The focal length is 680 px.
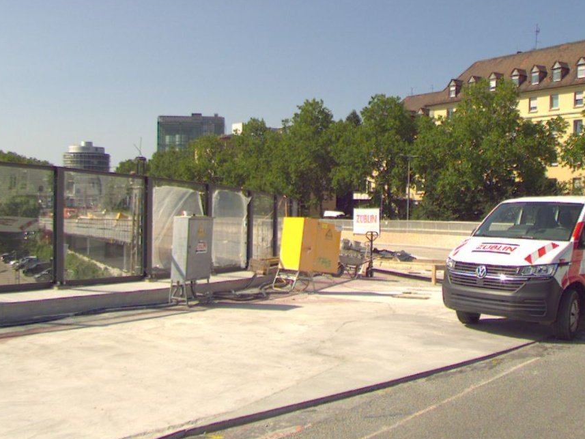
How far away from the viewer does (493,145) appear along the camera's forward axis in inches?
2667

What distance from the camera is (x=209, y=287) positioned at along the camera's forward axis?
11.9 metres

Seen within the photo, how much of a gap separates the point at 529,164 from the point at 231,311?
65.3 metres

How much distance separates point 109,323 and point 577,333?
20.8ft

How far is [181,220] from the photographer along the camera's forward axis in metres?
11.0

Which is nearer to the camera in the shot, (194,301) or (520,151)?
(194,301)

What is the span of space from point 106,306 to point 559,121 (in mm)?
68380

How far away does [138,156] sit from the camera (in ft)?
78.4

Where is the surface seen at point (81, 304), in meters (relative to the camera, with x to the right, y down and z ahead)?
(-3.09, 1.21, 9.96)

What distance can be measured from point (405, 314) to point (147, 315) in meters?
4.14

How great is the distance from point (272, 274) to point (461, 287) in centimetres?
628

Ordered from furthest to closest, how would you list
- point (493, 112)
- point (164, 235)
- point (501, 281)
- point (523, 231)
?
point (493, 112) > point (164, 235) > point (523, 231) > point (501, 281)

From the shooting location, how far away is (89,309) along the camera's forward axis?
10090mm

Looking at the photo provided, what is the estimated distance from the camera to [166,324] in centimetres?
919

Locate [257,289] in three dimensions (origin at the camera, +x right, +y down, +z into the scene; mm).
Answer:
(-702, 1342, 13562)

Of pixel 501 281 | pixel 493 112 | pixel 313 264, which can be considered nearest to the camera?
pixel 501 281

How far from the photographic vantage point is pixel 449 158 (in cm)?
7223

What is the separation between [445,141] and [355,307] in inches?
2422

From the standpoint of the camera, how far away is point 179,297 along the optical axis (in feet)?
36.3

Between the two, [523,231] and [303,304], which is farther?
[303,304]

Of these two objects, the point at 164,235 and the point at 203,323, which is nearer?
the point at 203,323

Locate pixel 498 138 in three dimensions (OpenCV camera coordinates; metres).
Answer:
(20.74, -7.84, 68.06)

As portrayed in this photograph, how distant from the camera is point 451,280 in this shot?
392 inches
